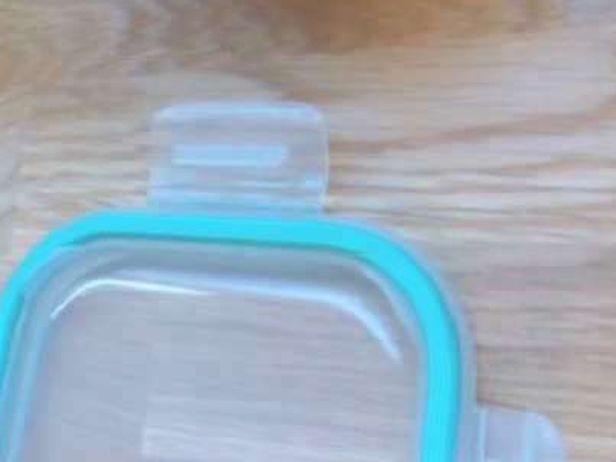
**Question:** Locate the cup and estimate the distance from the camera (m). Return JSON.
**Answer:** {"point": null, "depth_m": null}

